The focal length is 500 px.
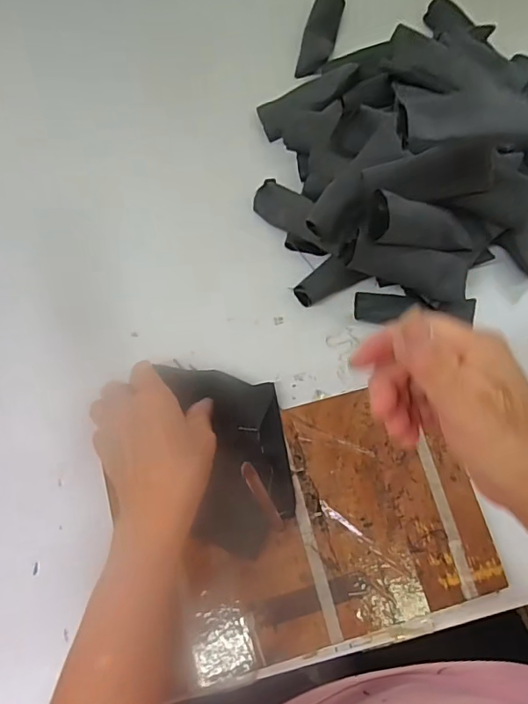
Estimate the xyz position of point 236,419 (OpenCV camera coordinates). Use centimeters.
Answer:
(-2.0, 5.3, 38.1)

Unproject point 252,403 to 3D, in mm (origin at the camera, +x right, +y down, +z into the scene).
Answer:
(-8, 42, 392)

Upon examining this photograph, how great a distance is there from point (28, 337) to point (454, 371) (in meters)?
0.37

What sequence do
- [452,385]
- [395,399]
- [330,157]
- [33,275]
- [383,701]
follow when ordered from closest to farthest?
[452,385] → [395,399] → [383,701] → [330,157] → [33,275]

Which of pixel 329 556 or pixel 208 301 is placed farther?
pixel 208 301

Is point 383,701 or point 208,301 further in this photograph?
point 208,301

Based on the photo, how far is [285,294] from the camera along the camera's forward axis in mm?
452

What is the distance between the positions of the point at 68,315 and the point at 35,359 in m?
0.05

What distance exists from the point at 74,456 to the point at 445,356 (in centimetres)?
30.9

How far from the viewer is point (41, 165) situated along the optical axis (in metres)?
0.54

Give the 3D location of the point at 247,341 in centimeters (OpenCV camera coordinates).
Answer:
(-1.3, -0.8, 43.9)

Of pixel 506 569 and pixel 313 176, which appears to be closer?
pixel 506 569

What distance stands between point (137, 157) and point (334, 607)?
18.31 inches

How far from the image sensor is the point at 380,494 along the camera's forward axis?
37.0 centimetres

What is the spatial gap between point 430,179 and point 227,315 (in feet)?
0.66

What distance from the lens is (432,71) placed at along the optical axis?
0.43 meters

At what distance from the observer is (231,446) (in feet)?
1.22

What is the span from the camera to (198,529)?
1.178 ft

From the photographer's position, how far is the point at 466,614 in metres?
0.34

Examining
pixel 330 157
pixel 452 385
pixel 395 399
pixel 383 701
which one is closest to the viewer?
pixel 452 385

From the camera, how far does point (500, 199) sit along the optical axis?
409 millimetres

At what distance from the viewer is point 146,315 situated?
453mm

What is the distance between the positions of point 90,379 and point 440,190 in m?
0.33
